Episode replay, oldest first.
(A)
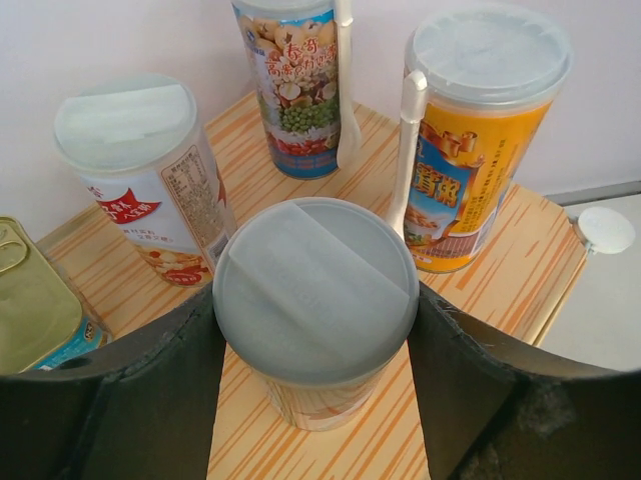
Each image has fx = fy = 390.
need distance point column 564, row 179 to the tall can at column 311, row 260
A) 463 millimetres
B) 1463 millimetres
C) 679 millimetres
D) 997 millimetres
C
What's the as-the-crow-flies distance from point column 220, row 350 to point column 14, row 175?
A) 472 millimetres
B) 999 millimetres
A
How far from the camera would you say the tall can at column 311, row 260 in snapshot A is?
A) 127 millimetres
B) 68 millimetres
A
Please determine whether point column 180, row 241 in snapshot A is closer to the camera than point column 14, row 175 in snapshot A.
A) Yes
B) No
A
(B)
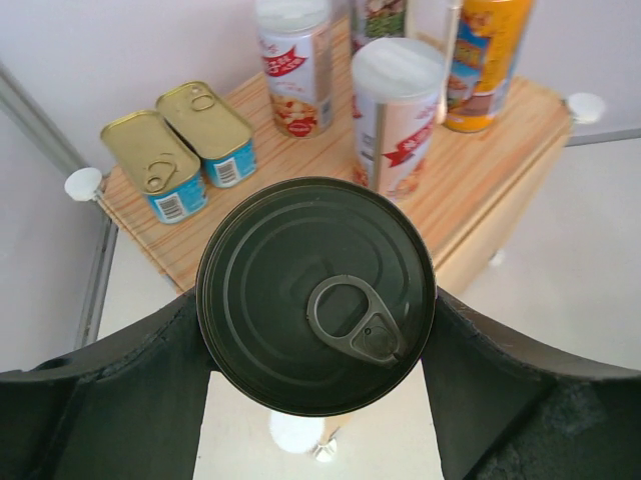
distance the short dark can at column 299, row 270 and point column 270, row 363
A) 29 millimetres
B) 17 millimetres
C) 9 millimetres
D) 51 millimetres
A
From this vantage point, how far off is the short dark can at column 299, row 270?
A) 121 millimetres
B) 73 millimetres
A
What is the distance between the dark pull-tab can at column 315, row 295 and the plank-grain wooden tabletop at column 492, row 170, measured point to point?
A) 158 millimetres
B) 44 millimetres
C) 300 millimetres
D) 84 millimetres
C
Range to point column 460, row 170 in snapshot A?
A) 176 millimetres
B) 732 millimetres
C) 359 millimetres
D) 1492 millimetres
A
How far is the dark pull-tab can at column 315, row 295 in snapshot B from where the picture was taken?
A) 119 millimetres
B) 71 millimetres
A
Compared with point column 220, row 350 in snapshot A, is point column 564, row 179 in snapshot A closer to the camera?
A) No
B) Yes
A
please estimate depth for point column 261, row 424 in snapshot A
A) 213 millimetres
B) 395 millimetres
A
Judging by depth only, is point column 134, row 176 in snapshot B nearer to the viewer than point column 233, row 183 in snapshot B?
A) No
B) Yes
B
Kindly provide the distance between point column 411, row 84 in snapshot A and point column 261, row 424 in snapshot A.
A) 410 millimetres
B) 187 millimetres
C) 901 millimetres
B
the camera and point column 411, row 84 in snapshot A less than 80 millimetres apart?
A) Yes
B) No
B
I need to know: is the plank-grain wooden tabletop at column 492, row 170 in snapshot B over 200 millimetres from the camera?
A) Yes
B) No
A
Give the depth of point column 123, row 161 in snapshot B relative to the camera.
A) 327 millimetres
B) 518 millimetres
A
